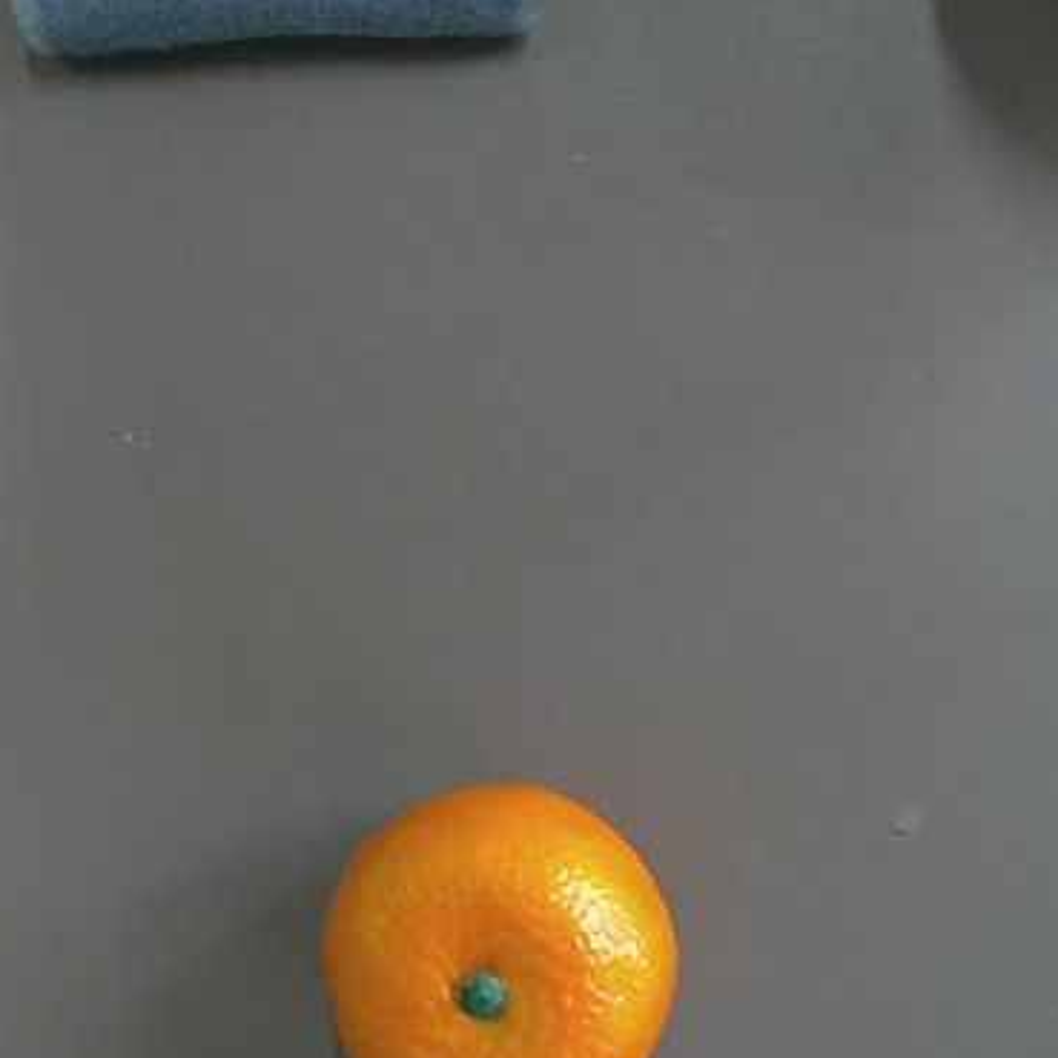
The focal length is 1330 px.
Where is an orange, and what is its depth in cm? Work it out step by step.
Pixel: (497, 964)
Edges: (330, 1004), (674, 927)
Span in pixels = √((674 - 330)² + (1004 - 927)²) = 353 px
Physical span ≈ 7.1 cm
Distance = focal length × physical span / span in pixels = 1330 × 7.1 / 353 = 26.8 cm
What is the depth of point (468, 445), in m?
0.31
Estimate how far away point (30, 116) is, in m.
0.33
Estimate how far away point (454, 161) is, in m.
0.32
